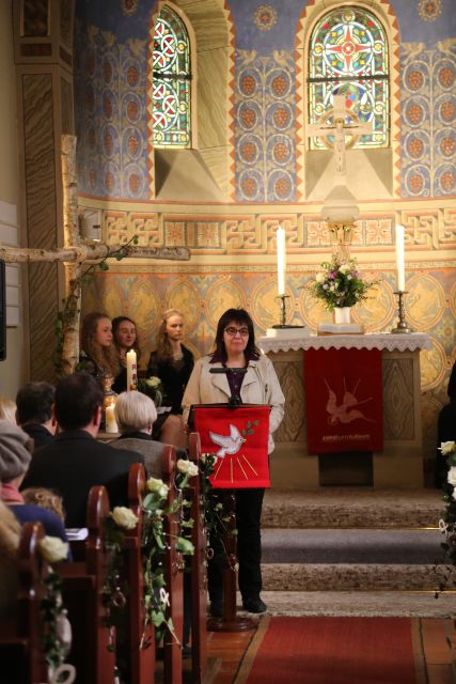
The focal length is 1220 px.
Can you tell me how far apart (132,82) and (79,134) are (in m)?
1.03

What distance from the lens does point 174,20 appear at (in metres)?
11.8

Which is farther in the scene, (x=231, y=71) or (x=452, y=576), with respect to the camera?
(x=231, y=71)

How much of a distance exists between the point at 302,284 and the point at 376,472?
2660 mm

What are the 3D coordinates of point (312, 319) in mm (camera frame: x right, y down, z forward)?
(798, -217, 11547)

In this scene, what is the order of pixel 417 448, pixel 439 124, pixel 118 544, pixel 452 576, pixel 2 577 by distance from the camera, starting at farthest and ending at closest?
pixel 439 124 > pixel 417 448 > pixel 452 576 > pixel 118 544 > pixel 2 577

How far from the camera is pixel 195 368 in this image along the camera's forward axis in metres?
7.07

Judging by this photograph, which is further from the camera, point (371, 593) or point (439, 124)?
point (439, 124)

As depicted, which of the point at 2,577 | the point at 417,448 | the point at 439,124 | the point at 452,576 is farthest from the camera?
the point at 439,124

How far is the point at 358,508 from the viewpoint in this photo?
27.3 ft

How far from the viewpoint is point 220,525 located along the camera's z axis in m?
6.71

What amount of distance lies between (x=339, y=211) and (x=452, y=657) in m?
5.12

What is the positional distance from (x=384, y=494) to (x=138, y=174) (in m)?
4.11

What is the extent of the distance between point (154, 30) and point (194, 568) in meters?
7.16

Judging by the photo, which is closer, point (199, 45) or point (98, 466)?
point (98, 466)

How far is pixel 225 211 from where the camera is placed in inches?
458

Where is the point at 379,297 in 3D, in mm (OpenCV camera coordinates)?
(1435, -419, 11547)

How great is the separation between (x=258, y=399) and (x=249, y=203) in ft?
16.4

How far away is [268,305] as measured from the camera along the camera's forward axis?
37.9ft

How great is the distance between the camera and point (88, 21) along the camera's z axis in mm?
10883

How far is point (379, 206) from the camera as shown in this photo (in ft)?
38.0

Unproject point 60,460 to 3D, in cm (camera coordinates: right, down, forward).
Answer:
(-61, 43, 445)

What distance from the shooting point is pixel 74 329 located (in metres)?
9.24
